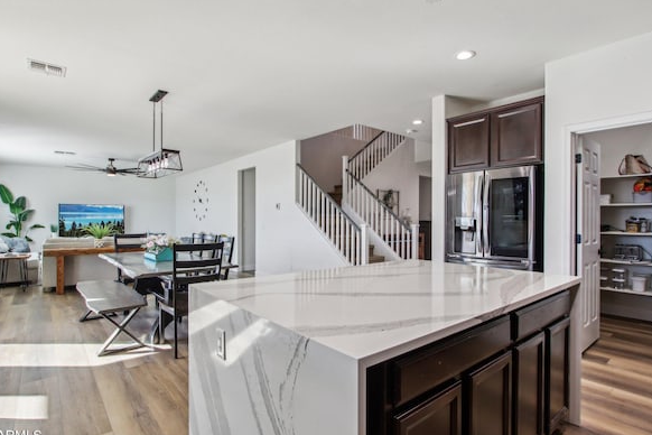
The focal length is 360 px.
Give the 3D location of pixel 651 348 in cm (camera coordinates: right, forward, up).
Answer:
(295, 336, -118)

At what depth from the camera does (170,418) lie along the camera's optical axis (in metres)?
2.15

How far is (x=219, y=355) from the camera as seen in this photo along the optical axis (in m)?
1.40

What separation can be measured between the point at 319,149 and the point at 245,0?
6.39 m

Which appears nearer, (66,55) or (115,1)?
(115,1)

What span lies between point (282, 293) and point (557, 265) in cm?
280

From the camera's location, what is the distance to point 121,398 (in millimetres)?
2365

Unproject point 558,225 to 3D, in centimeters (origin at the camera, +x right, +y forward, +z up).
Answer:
(204, 324, -7)

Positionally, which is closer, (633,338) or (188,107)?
(633,338)

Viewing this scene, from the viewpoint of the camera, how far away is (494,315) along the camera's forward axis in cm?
131

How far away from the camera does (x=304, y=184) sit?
21.1 feet

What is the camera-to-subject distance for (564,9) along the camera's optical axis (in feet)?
8.03

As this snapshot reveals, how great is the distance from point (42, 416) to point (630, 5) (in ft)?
14.8

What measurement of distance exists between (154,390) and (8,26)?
9.13 feet

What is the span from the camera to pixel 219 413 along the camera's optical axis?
1409mm

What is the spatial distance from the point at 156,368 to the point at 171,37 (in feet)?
8.47

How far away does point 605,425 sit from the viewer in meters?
2.12

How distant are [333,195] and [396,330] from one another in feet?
23.5

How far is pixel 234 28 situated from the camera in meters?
2.66

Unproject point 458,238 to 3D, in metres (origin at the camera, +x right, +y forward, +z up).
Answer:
(1.37, 3.79, -0.21)

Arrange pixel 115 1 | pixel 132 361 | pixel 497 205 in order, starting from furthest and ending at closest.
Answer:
pixel 497 205 > pixel 132 361 > pixel 115 1

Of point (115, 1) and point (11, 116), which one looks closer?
point (115, 1)

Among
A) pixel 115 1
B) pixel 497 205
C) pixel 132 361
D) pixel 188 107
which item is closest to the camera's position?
pixel 115 1
